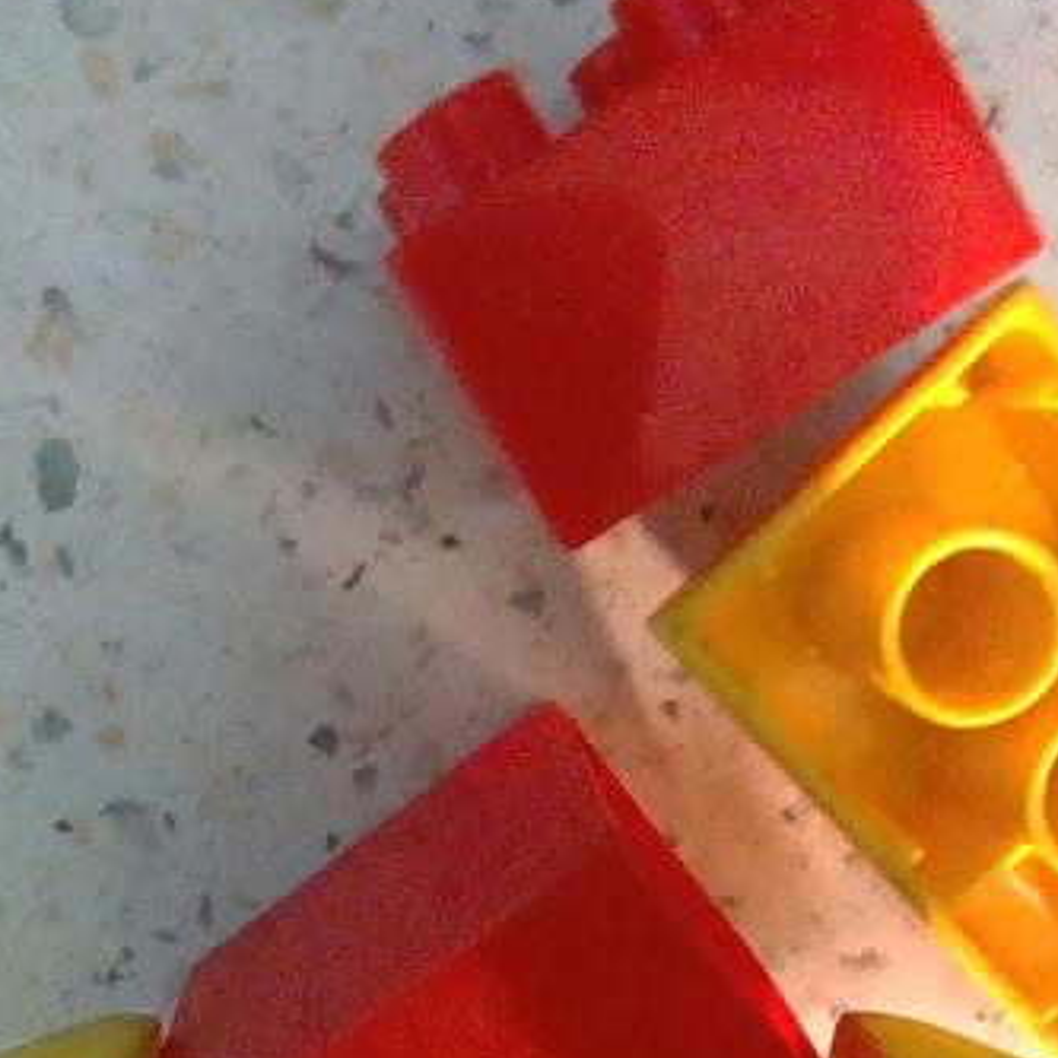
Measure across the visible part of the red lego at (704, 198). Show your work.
True span: about 3.1 cm
Edge pixels: (449, 363), (938, 48)
Span in pixels = sqrt((938 - 449)^2 + (363 - 48)^2) = 582 px
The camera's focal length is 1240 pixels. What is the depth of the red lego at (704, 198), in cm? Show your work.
Distance = focal length * true span / span in pixels = 1240 * 3.1 / 582 = 6.6 cm
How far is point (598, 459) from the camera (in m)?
0.07
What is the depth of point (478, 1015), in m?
0.07
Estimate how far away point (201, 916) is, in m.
0.10
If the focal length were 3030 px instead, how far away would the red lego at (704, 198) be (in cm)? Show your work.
Distance = focal length * true span / span in pixels = 3030 * 3.1 / 582 = 16.1 cm
